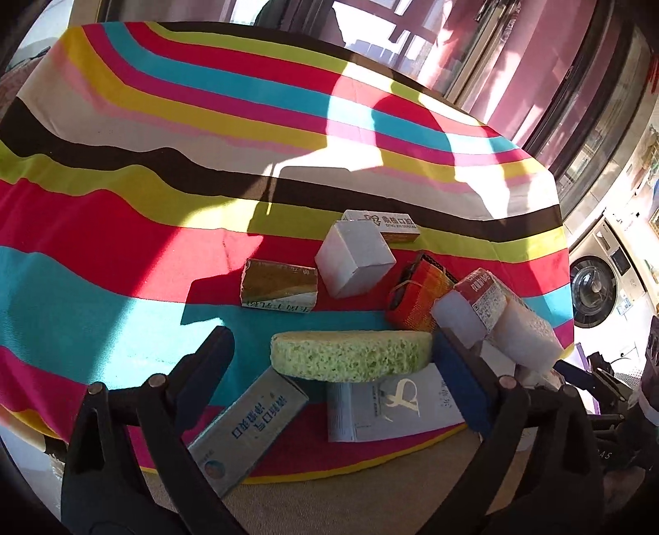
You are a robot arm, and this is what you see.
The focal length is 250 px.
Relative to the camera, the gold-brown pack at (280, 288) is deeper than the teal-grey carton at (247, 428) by 61mm.
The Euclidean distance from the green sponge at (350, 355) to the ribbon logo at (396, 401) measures 51mm.
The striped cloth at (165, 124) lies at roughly 220mm from the camera.
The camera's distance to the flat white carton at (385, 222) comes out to 240mm.
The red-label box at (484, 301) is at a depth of 139mm.
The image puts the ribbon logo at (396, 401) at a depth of 110mm.
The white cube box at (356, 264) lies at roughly 153mm from the camera.
